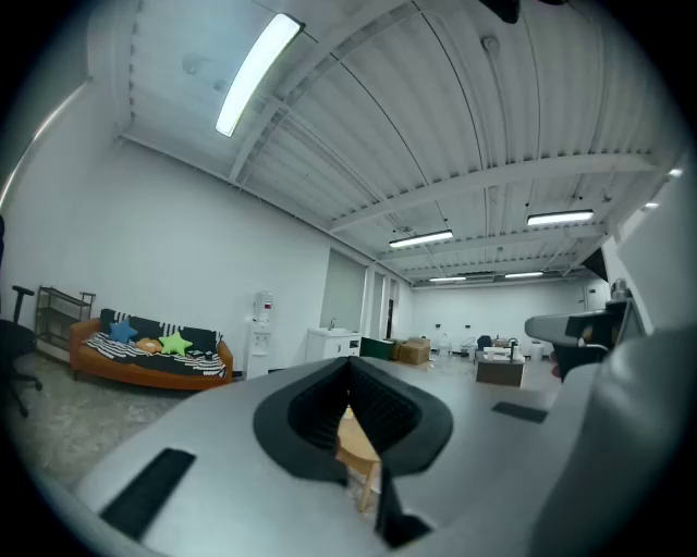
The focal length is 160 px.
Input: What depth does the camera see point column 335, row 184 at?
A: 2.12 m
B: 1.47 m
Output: A
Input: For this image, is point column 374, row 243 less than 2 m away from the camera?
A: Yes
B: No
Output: B
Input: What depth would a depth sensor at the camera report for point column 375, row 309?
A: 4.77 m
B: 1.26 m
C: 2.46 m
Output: A
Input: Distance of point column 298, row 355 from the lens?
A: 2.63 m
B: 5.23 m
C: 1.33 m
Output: A
